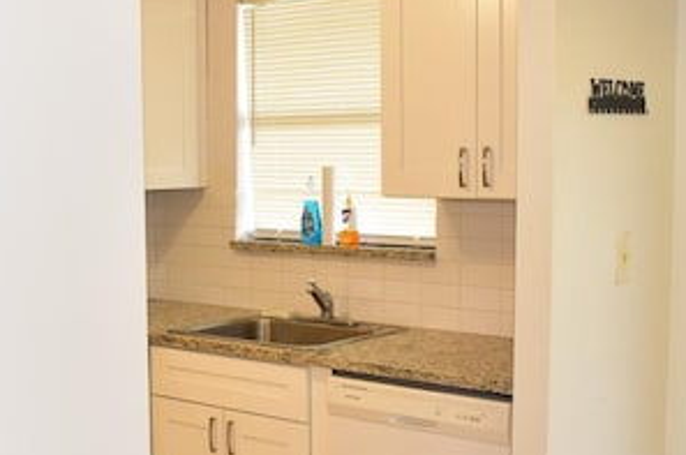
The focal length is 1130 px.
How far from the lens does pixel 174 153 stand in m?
4.46

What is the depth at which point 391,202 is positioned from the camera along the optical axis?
13.9 ft

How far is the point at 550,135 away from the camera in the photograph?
119 inches

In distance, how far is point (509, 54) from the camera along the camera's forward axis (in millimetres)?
3440

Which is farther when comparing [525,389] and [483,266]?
[483,266]

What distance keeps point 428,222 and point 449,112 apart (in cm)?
67

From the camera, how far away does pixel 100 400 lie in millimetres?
1909

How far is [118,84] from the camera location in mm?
1922

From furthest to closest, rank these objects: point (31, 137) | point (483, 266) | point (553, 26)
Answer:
point (483, 266), point (553, 26), point (31, 137)

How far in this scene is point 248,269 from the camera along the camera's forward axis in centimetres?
455

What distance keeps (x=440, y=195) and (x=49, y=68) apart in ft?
6.51

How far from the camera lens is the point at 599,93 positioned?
3.24m

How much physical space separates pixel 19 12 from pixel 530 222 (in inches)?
66.3

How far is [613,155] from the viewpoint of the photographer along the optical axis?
131 inches

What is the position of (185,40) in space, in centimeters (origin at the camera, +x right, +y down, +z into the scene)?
(-63, -75, 453)

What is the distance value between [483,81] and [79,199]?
6.18 feet

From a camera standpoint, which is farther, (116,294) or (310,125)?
(310,125)

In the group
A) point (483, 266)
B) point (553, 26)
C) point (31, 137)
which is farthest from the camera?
point (483, 266)

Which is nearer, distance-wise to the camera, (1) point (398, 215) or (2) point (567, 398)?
(2) point (567, 398)

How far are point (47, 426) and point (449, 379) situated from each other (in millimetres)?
1651

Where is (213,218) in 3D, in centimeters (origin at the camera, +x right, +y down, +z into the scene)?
(-53, -4, 465)

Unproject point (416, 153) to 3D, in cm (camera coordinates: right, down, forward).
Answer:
(23, -23, 366)

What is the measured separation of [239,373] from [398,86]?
3.53 ft
